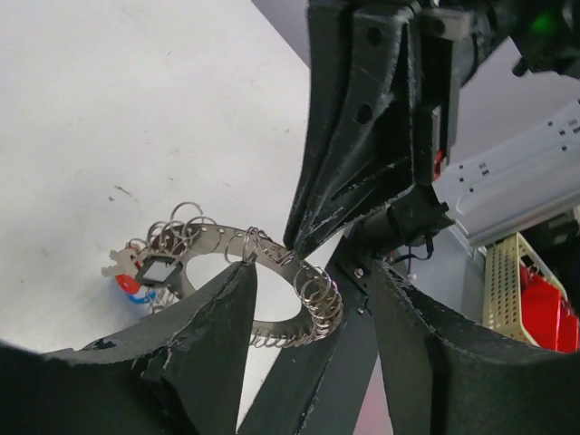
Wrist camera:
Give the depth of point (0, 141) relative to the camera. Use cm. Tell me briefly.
Point (0, 141) lies at roughly 35.5 cm from the camera.
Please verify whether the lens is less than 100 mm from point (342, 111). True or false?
False
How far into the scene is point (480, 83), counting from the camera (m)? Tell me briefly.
The range from the camera to point (480, 83) is 0.710 m.
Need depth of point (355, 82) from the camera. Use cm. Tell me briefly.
Along the camera's viewing axis, point (355, 82) is 18.5 cm out.
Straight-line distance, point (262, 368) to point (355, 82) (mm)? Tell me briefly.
The segment joining point (262, 368) and point (355, 82) has a length of 320 mm.
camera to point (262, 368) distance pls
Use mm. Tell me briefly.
From the lens, point (262, 368) is about 410 mm away.
